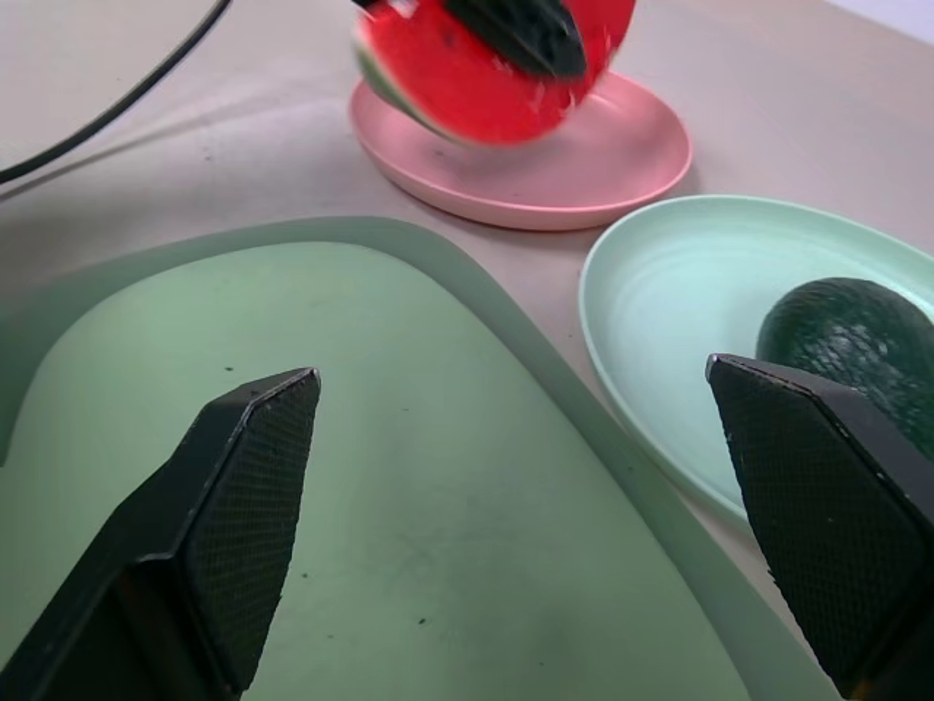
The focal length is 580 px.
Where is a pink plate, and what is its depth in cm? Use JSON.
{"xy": [618, 154], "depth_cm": 32.3}
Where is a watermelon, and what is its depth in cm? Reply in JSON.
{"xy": [426, 64], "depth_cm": 22.6}
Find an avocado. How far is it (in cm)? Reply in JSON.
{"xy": [841, 329], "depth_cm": 18.9}
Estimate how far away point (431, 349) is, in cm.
22.0
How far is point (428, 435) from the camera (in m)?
0.19
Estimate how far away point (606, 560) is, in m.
0.17
